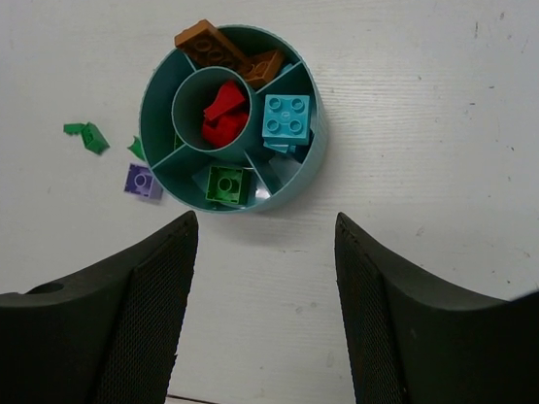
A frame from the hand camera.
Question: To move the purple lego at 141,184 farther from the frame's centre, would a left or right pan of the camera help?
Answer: right

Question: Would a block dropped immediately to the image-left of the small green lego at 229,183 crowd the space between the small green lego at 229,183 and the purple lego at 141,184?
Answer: yes

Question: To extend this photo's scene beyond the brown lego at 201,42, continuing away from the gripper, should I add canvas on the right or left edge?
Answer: left

